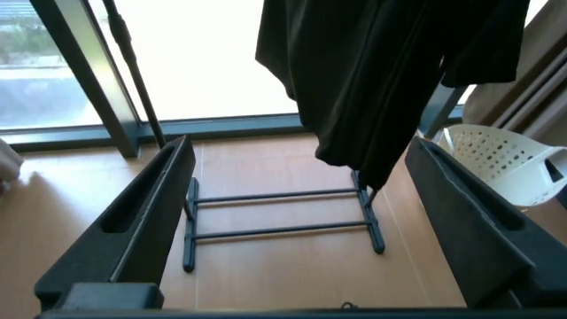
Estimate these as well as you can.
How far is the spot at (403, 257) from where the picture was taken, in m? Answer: That's 1.155 meters.
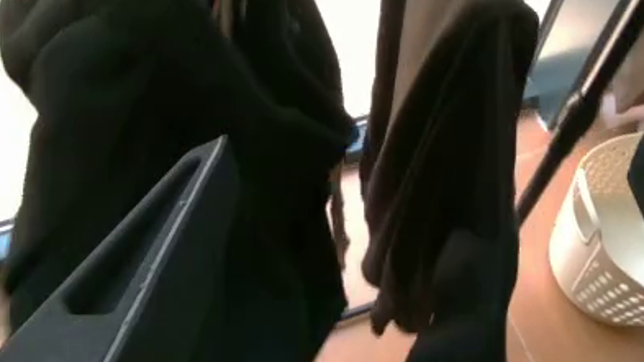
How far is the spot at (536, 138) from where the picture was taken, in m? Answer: That's 1.451 meters.
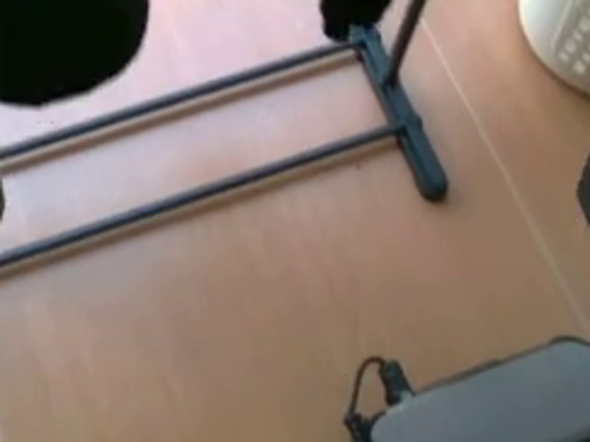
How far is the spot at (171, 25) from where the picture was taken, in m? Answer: That's 1.296 meters.
